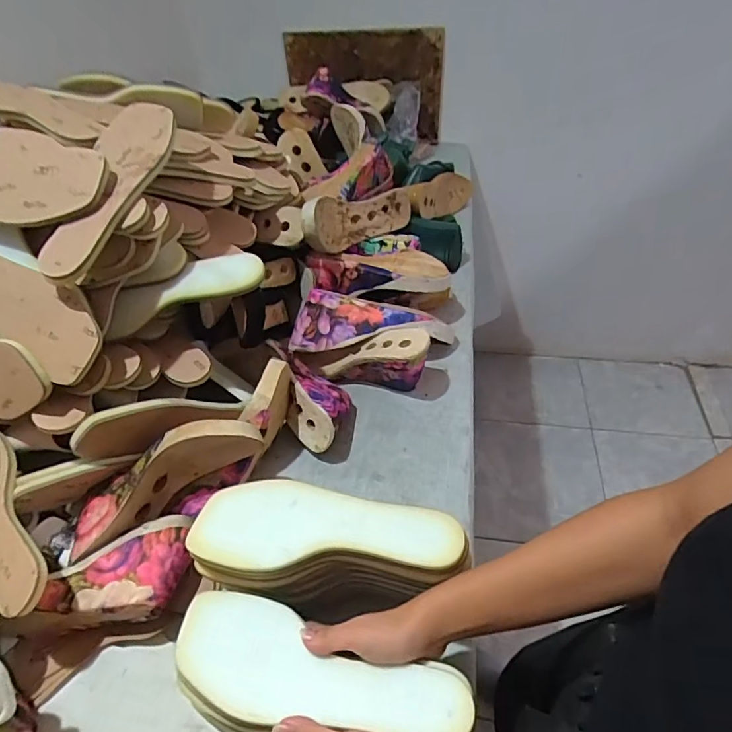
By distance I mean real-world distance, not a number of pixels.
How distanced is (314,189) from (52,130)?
1.207 feet

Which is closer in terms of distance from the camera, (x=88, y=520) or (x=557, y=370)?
(x=88, y=520)

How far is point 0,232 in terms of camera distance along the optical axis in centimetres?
53.2

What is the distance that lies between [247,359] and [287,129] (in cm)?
45.9

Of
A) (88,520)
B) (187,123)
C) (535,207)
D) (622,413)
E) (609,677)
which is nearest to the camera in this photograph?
(609,677)

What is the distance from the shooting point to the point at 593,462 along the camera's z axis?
150.2cm

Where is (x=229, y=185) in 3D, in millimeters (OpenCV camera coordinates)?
(-179, -237, 649)

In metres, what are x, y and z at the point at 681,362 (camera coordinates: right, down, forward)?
(1.129, -0.013, 1.771)

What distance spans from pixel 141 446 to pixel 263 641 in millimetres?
272

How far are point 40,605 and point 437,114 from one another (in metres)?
1.302

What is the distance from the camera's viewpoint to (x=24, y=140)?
22.23 inches

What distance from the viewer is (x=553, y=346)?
1803 mm

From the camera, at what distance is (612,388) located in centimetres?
170.7

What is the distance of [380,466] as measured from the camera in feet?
2.080

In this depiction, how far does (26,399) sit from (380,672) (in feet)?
1.409

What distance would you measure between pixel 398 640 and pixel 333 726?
0.240 ft

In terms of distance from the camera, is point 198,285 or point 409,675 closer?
point 409,675

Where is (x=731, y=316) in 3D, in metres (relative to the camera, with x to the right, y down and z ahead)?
(1.281, -0.172, 1.733)

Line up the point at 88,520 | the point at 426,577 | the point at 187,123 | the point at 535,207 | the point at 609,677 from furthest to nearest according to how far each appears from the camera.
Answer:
the point at 535,207
the point at 187,123
the point at 88,520
the point at 426,577
the point at 609,677

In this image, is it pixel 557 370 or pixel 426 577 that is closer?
pixel 426 577

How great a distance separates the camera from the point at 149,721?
0.454 metres

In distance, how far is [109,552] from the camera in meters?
0.503

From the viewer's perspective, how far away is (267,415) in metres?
0.591
